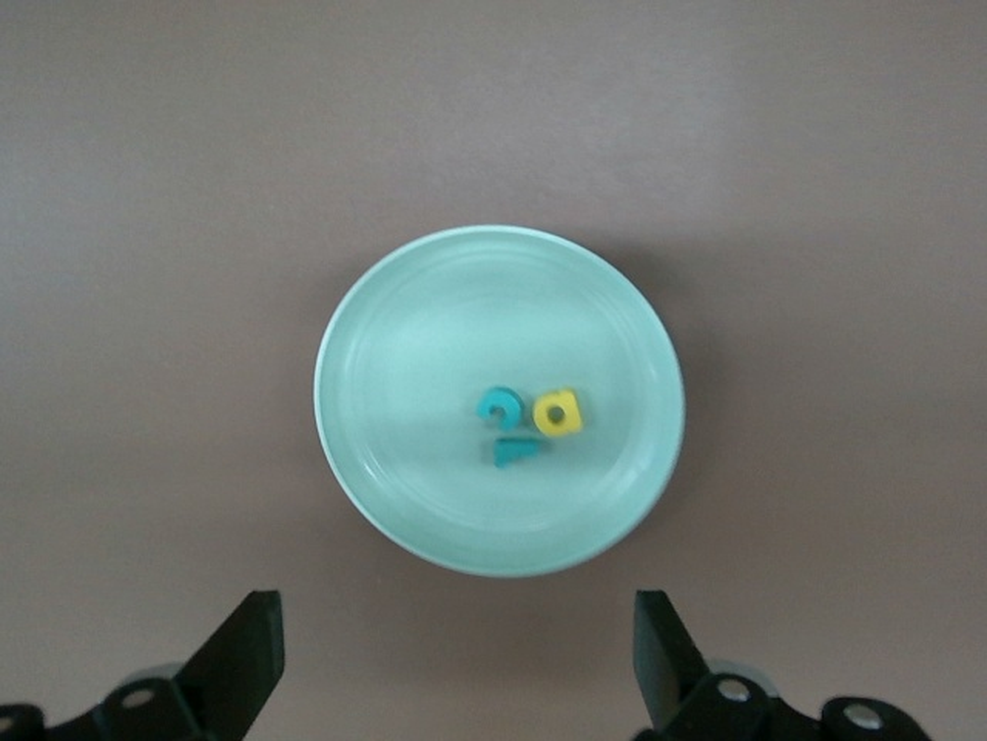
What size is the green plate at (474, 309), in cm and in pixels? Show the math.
Real size ≈ 19.7 cm
Edge pixels: (315, 400), (683, 400)
Size in the image = 683 − 315 = 368 px
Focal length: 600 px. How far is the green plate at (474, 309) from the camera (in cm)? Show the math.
Distance from the camera = focal length × real size ÷ size in the image = 600 × 19.7 ÷ 368 = 32.1 cm
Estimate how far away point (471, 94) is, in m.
0.300
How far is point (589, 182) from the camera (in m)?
0.307
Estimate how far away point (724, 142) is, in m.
0.296
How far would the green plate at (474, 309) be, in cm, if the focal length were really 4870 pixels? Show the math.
Distance from the camera = focal length × real size ÷ size in the image = 4870 × 19.7 ÷ 368 = 260.7 cm
